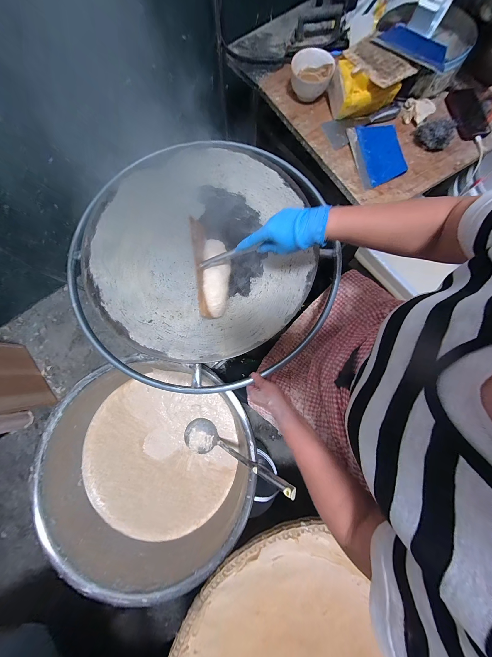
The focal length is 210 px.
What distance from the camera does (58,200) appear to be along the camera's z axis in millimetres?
824

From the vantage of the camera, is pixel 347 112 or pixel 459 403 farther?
pixel 347 112

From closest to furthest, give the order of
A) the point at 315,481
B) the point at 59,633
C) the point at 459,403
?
the point at 459,403, the point at 315,481, the point at 59,633

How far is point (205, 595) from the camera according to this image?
50.0 cm

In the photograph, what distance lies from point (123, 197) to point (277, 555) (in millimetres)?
994

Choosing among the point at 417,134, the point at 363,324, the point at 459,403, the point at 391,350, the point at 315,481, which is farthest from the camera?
the point at 417,134

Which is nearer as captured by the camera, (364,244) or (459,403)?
(459,403)

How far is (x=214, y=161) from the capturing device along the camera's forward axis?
57.1cm

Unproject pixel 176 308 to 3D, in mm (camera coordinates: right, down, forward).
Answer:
(-163, -47, 490)

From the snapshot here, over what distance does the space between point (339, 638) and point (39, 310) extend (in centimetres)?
164.0

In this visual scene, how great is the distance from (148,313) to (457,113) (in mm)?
1037

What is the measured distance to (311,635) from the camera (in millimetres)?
531

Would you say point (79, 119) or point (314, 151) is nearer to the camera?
point (314, 151)

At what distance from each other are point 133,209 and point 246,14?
927 millimetres

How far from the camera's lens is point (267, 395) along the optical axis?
1.412 ft

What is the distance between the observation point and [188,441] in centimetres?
68.8

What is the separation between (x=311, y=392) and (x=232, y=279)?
33.2cm

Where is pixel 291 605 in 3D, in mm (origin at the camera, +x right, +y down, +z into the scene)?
(119, 717, 542)

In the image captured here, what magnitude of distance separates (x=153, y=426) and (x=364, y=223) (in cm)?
79.3

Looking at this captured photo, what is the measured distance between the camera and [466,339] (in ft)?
0.631

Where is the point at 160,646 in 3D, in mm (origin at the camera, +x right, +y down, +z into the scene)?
(-325, 1213, 798)

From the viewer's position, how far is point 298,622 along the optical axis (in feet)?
1.767

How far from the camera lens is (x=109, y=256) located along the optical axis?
1.695 feet
